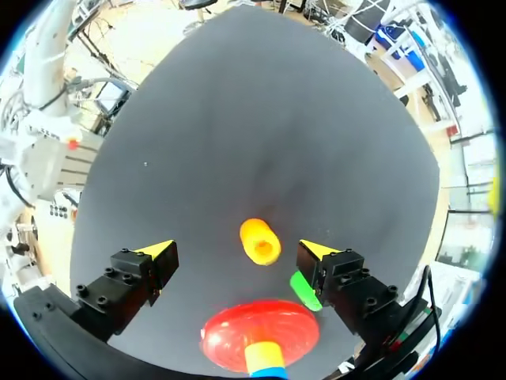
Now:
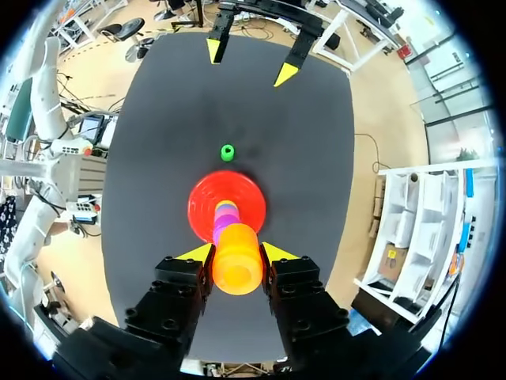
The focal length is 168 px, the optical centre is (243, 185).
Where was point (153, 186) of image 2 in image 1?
hidden
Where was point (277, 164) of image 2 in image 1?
hidden
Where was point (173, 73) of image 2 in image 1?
[251, 64]
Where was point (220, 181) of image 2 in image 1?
[273, 321]
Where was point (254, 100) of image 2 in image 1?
[372, 190]
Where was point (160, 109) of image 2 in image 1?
[200, 130]
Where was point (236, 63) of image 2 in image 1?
[361, 103]
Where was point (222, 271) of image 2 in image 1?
moved
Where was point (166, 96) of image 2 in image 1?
[223, 105]
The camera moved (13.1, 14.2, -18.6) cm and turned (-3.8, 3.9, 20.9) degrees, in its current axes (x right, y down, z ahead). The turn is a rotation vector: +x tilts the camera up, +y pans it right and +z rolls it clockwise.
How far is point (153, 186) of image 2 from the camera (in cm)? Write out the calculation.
Match in image 1: hidden, so can't triangulate
Depth ≈ 35.6 cm
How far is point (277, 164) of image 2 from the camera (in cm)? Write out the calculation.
Match in image 1: hidden, so can't triangulate
Depth ≈ 38.7 cm
